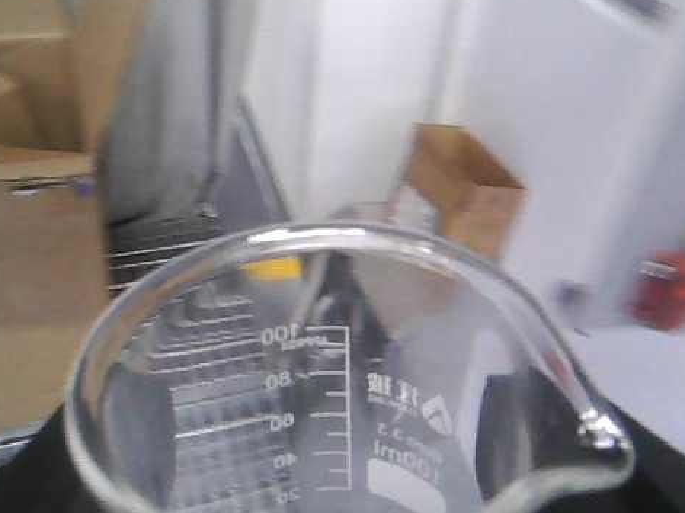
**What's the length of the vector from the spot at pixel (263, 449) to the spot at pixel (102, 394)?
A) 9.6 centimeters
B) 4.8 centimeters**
A) 9.6 centimeters

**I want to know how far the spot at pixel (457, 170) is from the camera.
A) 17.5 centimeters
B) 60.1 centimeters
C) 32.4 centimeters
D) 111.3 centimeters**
D) 111.3 centimeters

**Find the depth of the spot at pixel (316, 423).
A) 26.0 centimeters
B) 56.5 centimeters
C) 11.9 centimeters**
C) 11.9 centimeters

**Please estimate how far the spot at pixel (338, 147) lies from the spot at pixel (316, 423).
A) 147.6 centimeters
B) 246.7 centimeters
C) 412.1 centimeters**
A) 147.6 centimeters

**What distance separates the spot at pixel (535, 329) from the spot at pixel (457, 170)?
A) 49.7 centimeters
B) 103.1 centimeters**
B) 103.1 centimeters

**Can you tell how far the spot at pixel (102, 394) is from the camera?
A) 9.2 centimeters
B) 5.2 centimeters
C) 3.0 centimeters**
A) 9.2 centimeters

